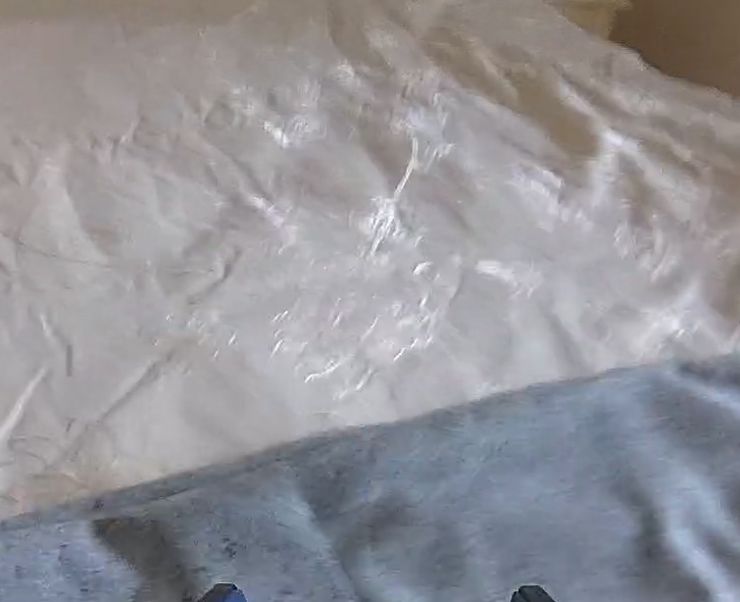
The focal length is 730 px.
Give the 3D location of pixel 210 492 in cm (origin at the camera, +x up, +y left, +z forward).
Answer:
(-6.9, 5.9, 25.6)

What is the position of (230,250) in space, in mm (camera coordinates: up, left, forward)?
(29, 77, 400)

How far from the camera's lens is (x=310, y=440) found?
285 millimetres

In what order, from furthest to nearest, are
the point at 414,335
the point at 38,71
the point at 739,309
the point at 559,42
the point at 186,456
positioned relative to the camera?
the point at 559,42 > the point at 38,71 > the point at 739,309 > the point at 414,335 > the point at 186,456

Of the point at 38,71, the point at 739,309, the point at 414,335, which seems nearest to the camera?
the point at 414,335

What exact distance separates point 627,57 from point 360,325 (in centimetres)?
70.7

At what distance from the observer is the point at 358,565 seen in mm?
237

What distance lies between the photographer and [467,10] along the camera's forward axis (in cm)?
90.6

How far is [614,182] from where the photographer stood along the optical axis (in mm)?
544

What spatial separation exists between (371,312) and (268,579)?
0.169 m

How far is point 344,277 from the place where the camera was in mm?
392

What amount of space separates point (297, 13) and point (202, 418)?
2.142ft

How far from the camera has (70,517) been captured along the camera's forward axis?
0.784 feet

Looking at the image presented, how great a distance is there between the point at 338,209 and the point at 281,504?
0.239 meters

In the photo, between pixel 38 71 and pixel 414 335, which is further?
pixel 38 71

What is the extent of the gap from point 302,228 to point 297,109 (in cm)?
19.5

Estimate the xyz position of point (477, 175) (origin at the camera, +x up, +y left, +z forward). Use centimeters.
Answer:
(9.3, -7.7, 52.2)

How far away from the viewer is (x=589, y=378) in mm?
331

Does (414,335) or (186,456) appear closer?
(186,456)

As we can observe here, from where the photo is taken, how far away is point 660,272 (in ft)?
1.464

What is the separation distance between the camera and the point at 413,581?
0.764 feet

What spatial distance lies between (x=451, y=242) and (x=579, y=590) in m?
0.245
